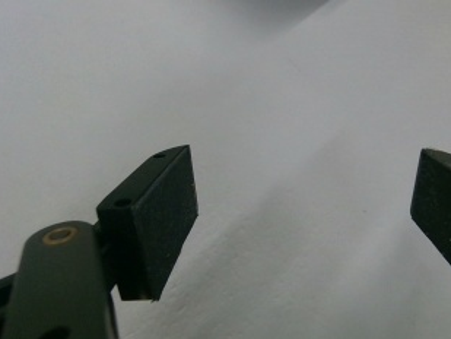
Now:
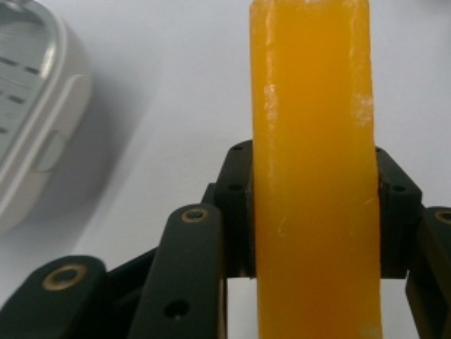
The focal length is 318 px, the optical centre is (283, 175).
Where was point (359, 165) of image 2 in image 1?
moved
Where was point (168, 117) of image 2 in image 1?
out of view
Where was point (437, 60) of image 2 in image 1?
out of view
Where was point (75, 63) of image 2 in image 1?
out of view
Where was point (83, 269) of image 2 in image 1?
on the gripper
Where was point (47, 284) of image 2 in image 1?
on the gripper
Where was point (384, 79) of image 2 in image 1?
out of view
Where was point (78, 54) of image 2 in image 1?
out of view
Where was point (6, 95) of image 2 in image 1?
out of view
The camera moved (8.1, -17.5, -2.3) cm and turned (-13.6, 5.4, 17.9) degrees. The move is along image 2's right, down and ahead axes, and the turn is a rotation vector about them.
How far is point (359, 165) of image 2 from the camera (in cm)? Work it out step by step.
Same point in image 1: it moved, so can't triangulate
Depth by eye ≈ 8.2 cm
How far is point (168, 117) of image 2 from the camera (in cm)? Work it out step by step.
Same point in image 1: out of view, so can't triangulate
Depth by eye ≈ 19.5 cm
